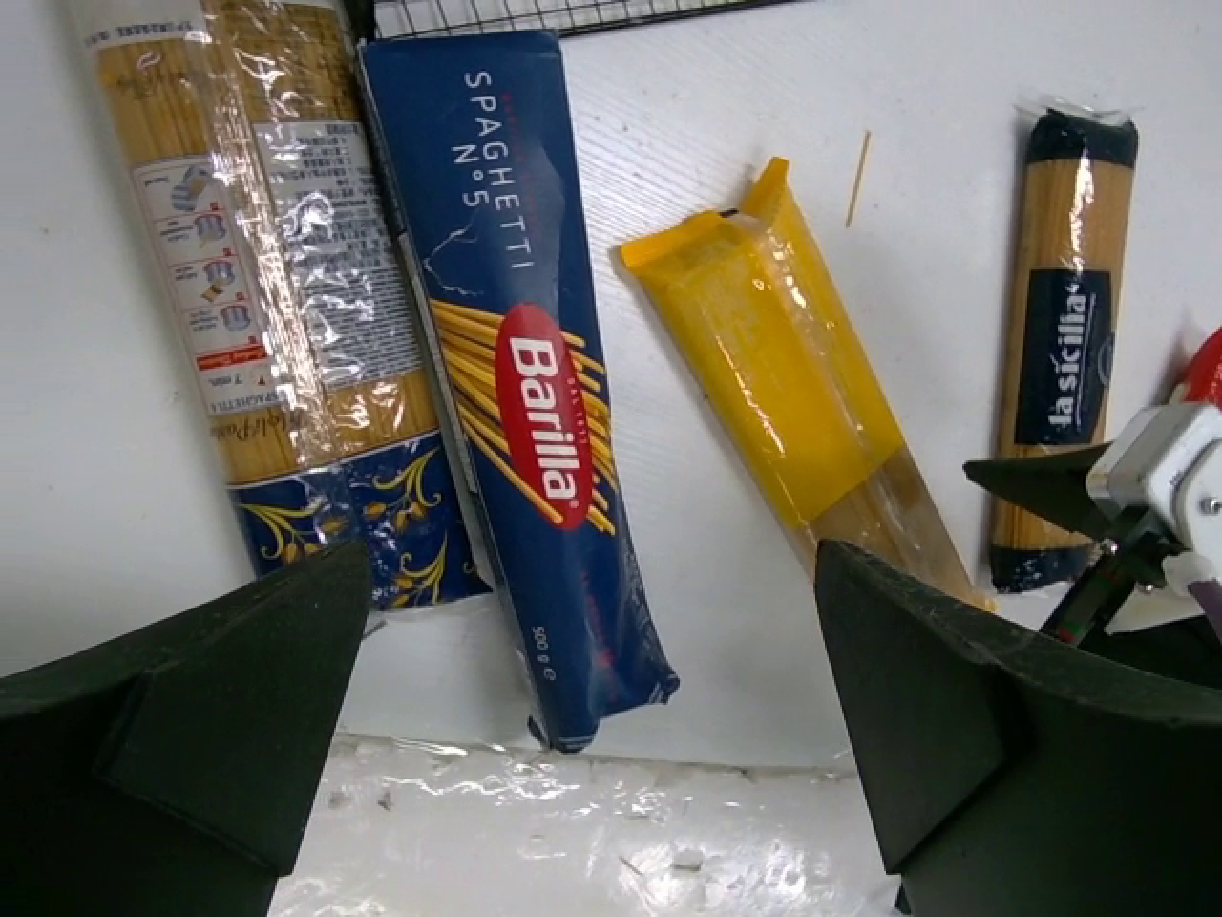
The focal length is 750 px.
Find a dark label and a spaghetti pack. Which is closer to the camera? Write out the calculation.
Dark label: pixel (1066, 339), depth ≈ 43.0 cm
Spaghetti pack: pixel (468, 109), depth ≈ 25.7 cm
Comparison: 25.7 < 43.0
Answer: spaghetti pack
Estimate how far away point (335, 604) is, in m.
0.133
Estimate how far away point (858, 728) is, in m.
0.125
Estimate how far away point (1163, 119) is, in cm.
48.7
